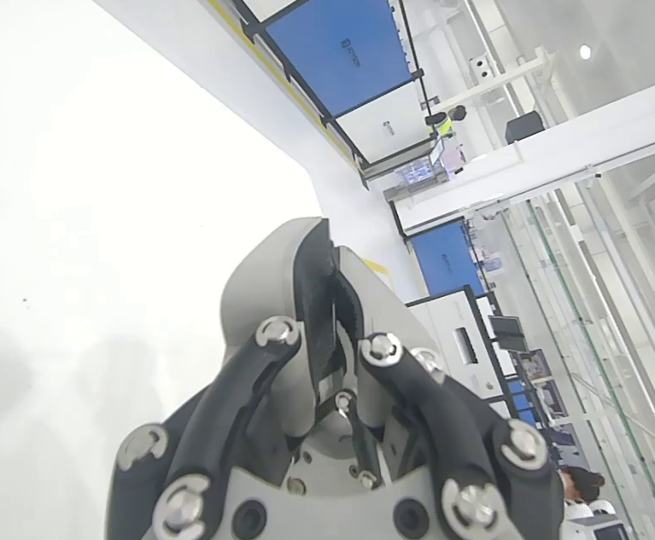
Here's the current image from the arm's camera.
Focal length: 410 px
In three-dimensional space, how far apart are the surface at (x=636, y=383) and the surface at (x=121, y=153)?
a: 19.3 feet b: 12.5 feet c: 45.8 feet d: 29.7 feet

a: 19.3 feet

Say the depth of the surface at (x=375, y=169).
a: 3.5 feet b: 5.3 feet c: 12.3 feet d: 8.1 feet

c: 12.3 feet

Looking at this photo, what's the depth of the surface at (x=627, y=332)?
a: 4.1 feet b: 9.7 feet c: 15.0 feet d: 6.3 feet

c: 15.0 feet

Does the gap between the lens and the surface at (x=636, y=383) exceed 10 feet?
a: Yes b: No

a: Yes

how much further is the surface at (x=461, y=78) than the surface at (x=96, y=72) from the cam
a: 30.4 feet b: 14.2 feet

b: 14.2 feet

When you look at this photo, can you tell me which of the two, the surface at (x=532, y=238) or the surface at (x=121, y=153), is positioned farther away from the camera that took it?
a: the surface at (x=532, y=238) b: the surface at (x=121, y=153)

a: the surface at (x=532, y=238)

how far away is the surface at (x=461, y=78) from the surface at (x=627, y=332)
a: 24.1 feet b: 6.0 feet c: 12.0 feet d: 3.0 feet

c: 12.0 feet

